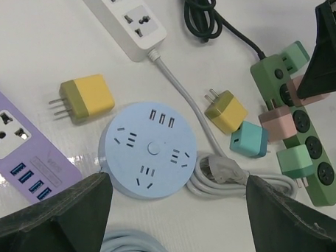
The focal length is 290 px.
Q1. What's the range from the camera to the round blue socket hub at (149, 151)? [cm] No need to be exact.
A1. 31 centimeters

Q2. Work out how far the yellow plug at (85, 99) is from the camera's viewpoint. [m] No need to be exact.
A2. 0.30 meters

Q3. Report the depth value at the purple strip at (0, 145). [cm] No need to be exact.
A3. 26 centimeters

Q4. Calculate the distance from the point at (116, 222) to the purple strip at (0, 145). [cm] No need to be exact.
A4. 13 centimeters

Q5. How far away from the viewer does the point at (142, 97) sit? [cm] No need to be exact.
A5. 36 centimeters

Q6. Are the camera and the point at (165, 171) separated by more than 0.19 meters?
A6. Yes

